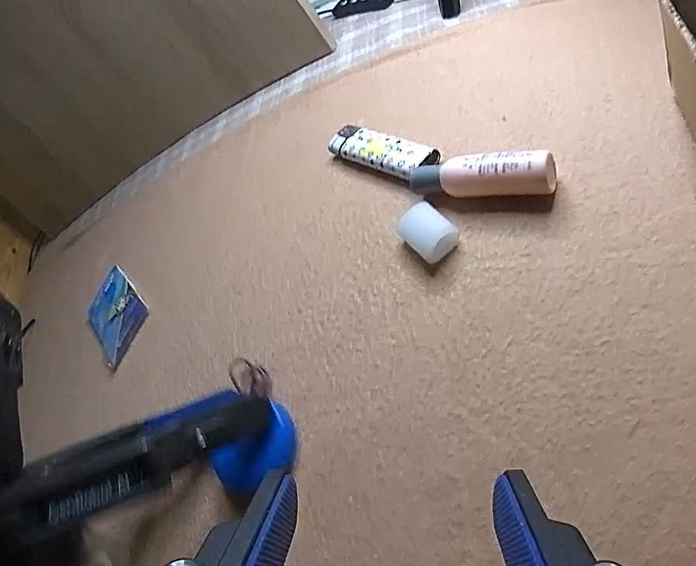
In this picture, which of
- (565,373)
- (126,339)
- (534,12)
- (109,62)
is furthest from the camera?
(109,62)

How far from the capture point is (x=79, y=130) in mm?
498

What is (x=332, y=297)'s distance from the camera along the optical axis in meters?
0.252

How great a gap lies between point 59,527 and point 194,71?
425 mm

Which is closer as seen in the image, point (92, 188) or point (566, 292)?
point (566, 292)

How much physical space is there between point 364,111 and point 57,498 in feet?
0.953

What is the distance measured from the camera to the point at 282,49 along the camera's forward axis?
1.324 feet

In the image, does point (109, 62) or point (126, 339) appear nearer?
point (126, 339)

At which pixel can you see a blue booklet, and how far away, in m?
[119, 317], 0.376 m

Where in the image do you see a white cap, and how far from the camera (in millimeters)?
(427, 232), 220 millimeters

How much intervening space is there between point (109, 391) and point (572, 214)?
354 millimetres

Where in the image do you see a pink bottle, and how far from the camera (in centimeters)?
(495,174), 20.9 centimeters

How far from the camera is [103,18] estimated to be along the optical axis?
382mm

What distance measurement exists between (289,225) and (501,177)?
14.3 cm

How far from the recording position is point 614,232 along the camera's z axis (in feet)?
0.593

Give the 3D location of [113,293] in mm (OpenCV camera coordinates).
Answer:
(-217, 3, 404)

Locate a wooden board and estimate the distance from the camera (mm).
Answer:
[98,8], 374 mm

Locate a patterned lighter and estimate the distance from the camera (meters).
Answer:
(383, 151), 0.269 meters

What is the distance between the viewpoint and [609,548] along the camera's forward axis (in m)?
0.126

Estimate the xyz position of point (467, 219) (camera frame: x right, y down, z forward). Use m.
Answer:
(0.058, -0.032, 0.226)

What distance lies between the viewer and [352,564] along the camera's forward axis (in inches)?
6.93

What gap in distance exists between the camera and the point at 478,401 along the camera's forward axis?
18.1cm
